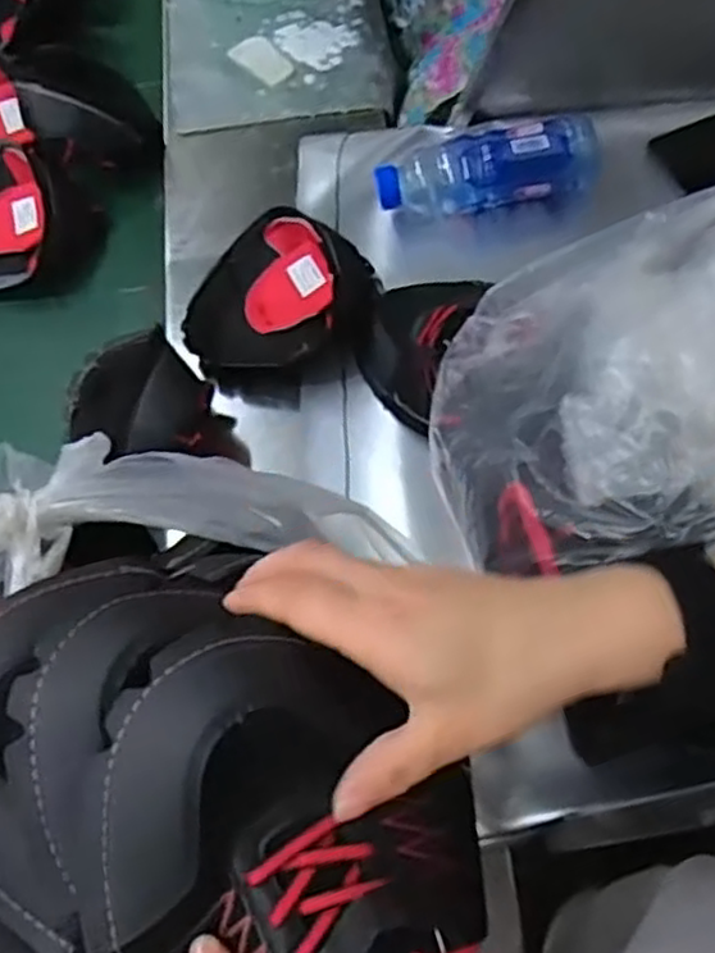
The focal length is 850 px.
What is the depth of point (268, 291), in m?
0.753
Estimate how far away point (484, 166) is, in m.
0.795
